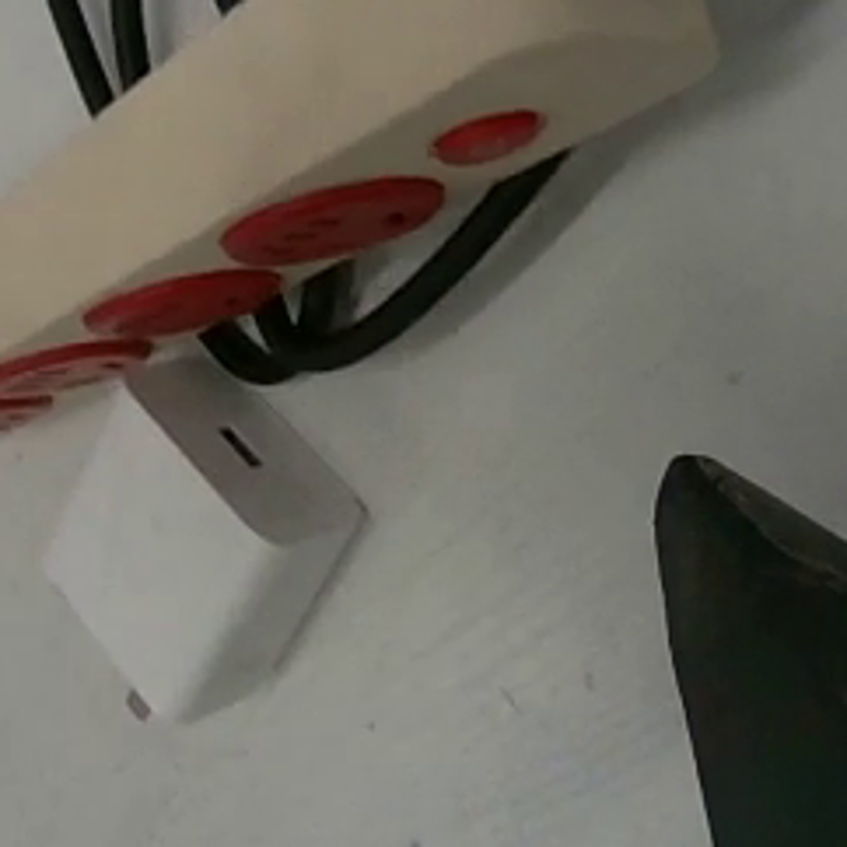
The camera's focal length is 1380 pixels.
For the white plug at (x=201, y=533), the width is 5.5 centimetres.
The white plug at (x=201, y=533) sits 27.1 centimetres from the camera.
